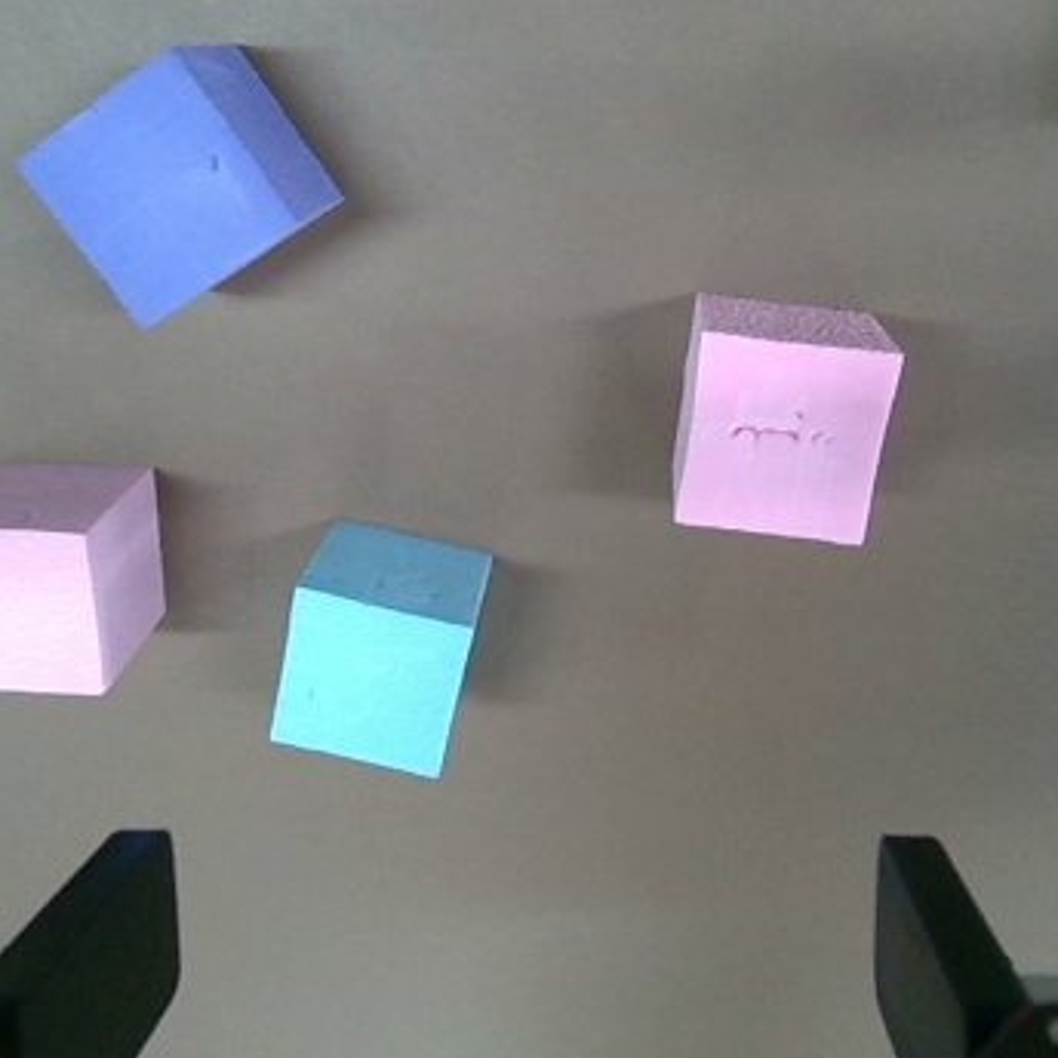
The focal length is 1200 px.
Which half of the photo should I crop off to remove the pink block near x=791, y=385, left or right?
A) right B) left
A
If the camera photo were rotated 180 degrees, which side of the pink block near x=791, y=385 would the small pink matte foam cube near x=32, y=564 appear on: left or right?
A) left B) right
B
